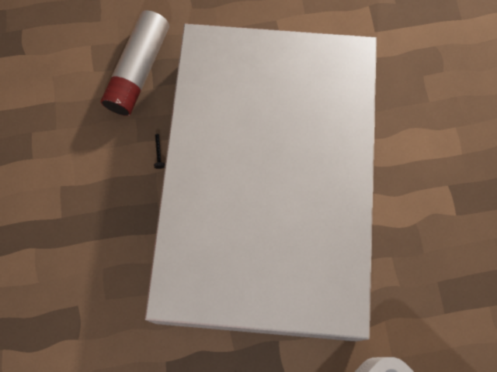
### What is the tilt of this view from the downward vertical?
~17°

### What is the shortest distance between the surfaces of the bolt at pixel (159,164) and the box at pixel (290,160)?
~0.7 cm

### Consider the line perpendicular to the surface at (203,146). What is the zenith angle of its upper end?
~0°

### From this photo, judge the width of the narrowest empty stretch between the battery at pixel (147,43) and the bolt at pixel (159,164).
~2.1 cm

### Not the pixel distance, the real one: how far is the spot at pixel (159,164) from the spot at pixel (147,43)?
~8.2 cm

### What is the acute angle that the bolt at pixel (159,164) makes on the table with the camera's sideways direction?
~83°

